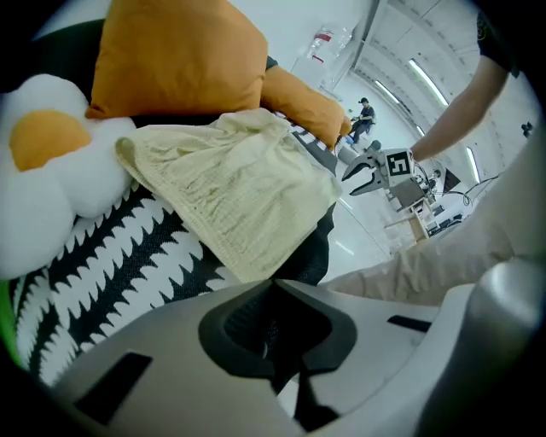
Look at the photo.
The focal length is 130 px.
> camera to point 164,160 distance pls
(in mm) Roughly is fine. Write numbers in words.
one hundred seventy-two millimetres
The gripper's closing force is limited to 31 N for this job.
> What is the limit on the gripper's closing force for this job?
The closing force is limited to 31 N.
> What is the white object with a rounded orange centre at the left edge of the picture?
It is a plush cushion shaped like a flower.
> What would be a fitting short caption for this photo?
Gripper view of a cushioned seat
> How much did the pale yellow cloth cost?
Can't tell from the photo.
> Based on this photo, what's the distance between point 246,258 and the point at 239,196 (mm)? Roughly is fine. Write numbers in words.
ninety-seven millimetres
